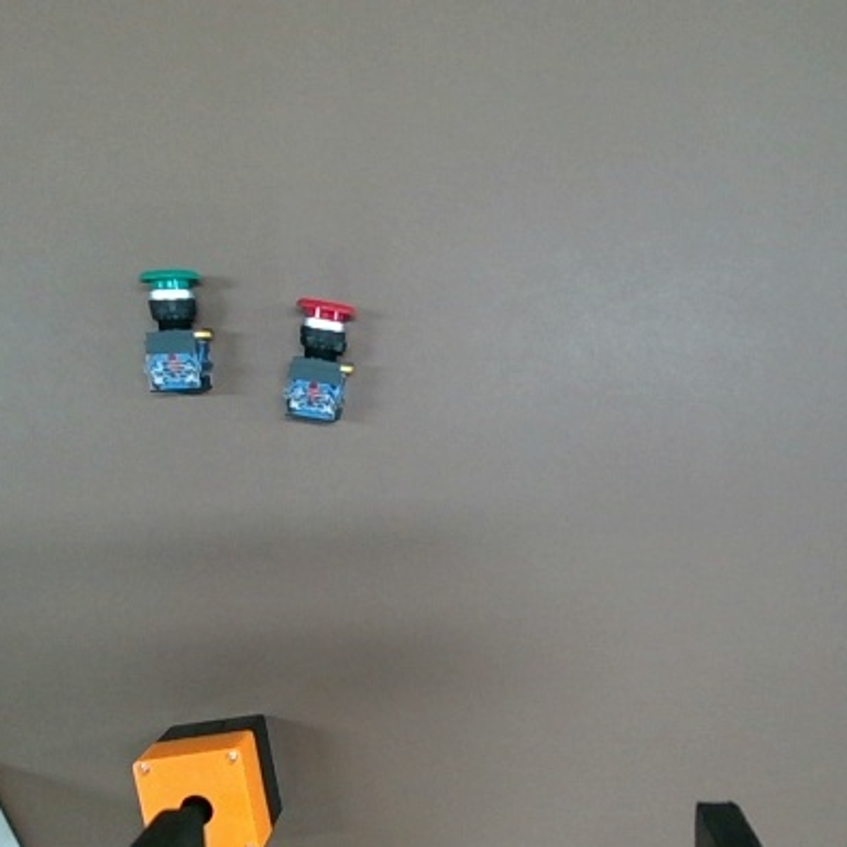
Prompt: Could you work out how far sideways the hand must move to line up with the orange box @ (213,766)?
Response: left: 18 cm

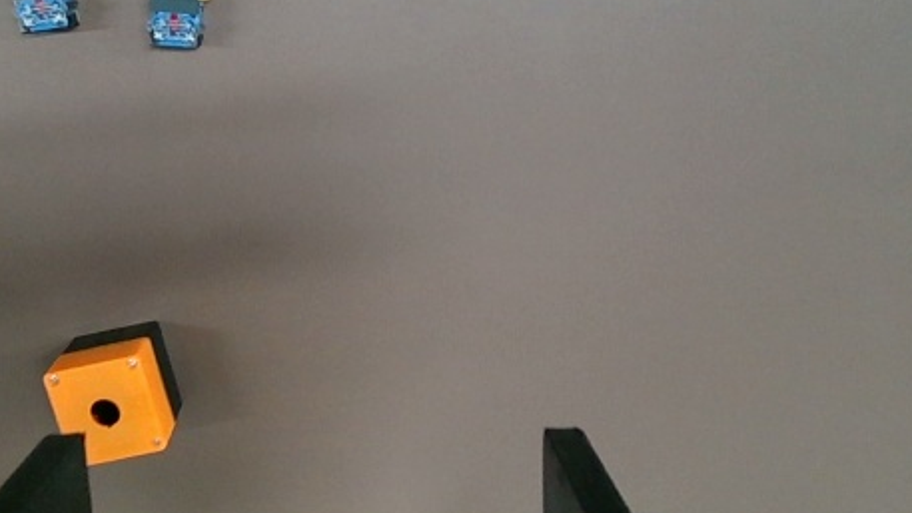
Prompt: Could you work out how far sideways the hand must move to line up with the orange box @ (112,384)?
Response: left: 17 cm

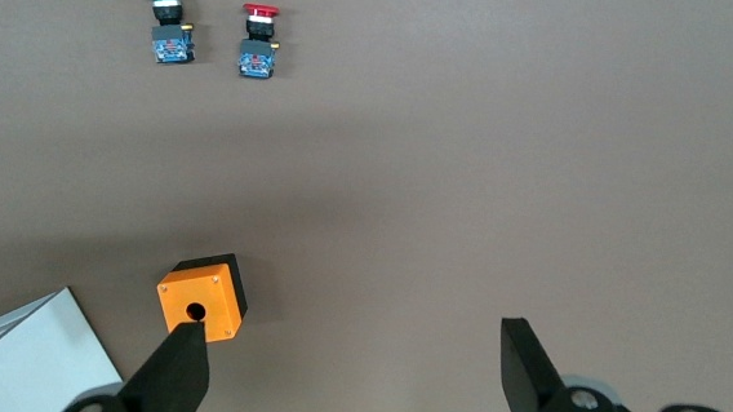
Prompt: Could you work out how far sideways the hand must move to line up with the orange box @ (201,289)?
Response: left: 19 cm

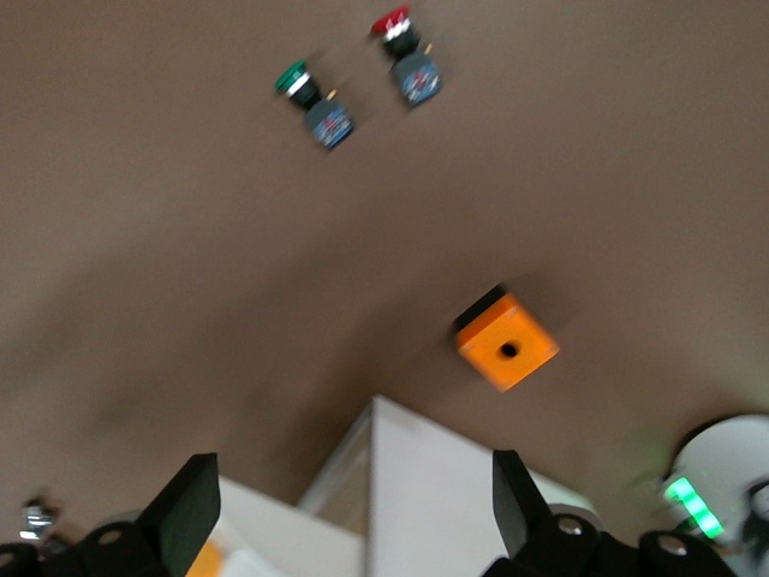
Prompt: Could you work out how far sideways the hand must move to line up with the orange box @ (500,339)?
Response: right: 13 cm

